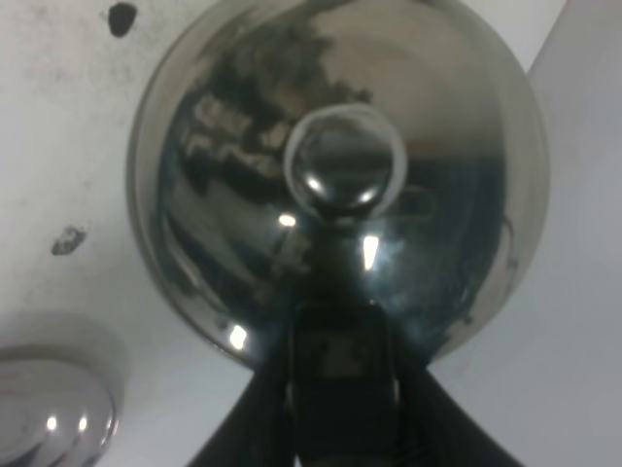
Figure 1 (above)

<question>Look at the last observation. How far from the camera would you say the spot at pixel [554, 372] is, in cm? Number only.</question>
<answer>36.8</answer>
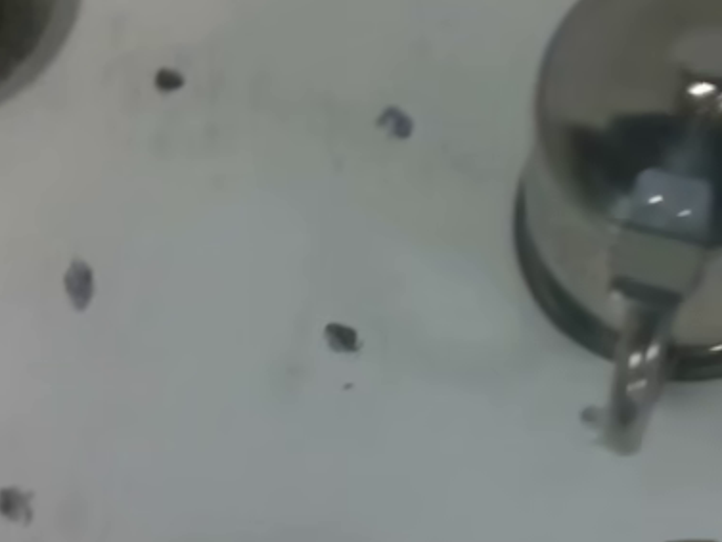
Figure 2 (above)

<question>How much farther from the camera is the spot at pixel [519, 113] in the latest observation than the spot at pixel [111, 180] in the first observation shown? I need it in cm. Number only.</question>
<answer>15.7</answer>
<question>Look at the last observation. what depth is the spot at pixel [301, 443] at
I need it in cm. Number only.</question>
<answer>33.7</answer>
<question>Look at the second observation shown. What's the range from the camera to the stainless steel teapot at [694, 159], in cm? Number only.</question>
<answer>24.1</answer>
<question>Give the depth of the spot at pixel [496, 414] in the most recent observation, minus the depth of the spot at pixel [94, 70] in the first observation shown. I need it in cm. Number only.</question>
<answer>15.3</answer>
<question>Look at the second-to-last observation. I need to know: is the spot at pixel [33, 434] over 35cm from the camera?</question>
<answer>No.</answer>
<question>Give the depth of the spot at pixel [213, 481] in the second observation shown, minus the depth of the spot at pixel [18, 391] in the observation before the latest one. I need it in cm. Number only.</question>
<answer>11.6</answer>
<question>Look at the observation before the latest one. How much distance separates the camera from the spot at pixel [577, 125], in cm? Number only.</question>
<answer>33.4</answer>
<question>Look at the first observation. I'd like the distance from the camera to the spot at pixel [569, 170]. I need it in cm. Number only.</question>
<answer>34.1</answer>
